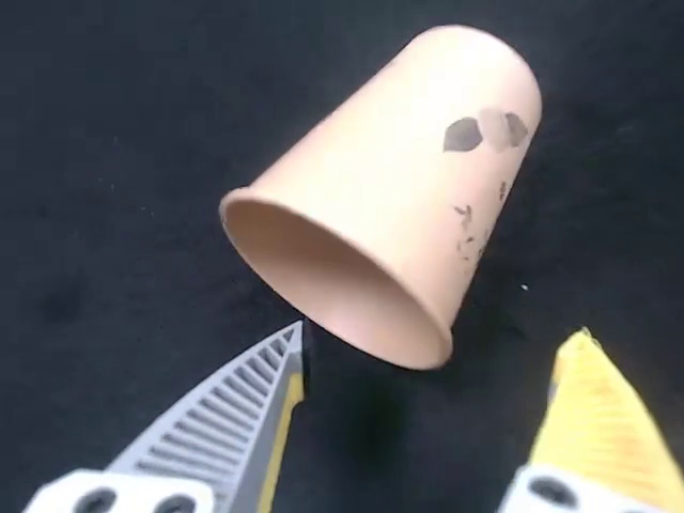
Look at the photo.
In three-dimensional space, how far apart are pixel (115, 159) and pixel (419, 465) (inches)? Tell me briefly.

The distance separating pixel (115, 159) and pixel (419, 465) is roughly 6.0 in.

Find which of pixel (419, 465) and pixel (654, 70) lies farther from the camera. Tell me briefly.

Between pixel (419, 465) and pixel (654, 70), the one lying at greater depth is pixel (654, 70).

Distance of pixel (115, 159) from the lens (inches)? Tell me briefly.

The range from the camera to pixel (115, 159) is 7.3 in.

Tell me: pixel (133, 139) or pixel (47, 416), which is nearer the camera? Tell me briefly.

Of pixel (133, 139) and pixel (47, 416), the camera is closer to pixel (47, 416).

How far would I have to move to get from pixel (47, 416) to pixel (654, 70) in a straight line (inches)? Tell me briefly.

The distance separating pixel (47, 416) and pixel (654, 70) is roughly 10.3 in.

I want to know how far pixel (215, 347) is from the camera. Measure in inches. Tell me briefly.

From where the picture was taken, pixel (215, 347) is about 6.6 in away.

